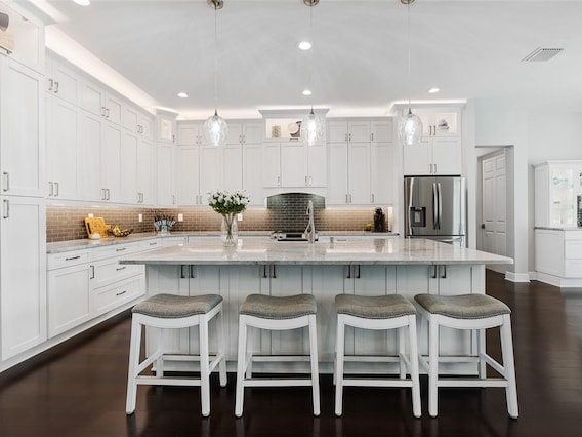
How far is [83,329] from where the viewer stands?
3598 millimetres

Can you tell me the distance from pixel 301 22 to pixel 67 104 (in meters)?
2.54

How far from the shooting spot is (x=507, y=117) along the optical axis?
5.37 metres

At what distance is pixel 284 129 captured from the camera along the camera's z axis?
5.54 metres

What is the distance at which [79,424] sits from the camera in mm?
1973

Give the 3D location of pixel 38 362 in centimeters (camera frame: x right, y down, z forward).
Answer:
(-203, 116, 282)

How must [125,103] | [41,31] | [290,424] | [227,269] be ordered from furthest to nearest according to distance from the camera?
1. [125,103]
2. [41,31]
3. [227,269]
4. [290,424]

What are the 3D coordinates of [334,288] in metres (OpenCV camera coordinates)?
(0.32, 0.51, 2.44)

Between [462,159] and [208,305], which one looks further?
[462,159]

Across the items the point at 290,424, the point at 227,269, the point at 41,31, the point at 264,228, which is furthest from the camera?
the point at 264,228

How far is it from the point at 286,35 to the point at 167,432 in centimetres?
319

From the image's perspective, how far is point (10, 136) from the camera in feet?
8.77

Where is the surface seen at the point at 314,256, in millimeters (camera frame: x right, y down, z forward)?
(151, 246, 2175)

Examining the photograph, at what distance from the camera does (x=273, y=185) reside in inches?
213

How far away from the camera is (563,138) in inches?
222

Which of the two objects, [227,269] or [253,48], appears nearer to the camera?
[227,269]

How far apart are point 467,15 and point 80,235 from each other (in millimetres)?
4769

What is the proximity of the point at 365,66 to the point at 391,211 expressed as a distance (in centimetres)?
246

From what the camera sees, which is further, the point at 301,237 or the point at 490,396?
the point at 301,237

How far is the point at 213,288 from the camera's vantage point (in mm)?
2509

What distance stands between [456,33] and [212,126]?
2371mm

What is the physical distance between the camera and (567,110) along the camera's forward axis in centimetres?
541

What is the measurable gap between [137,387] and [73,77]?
3170 millimetres
